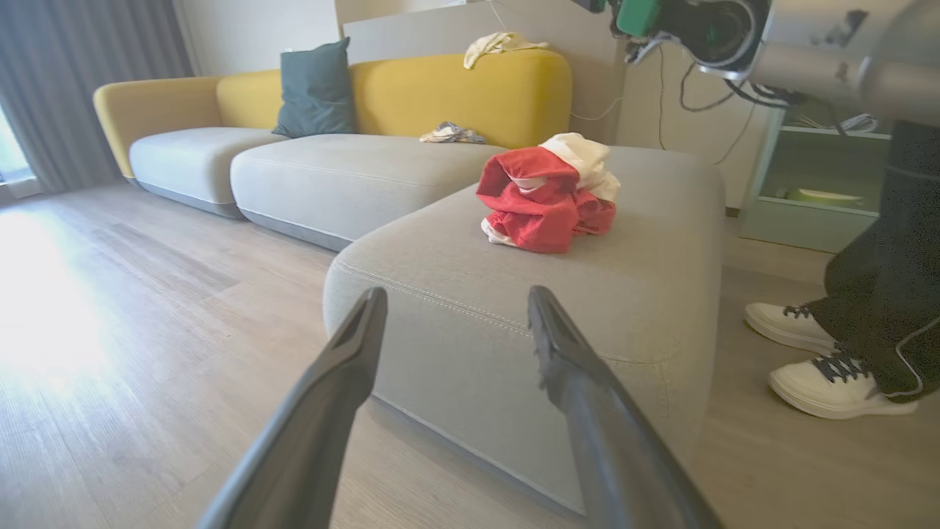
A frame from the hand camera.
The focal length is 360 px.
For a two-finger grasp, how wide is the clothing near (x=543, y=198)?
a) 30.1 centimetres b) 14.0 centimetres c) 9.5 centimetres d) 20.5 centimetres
d
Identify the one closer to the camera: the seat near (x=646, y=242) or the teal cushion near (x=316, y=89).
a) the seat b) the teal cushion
a
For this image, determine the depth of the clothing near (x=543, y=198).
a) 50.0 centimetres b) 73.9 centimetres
a
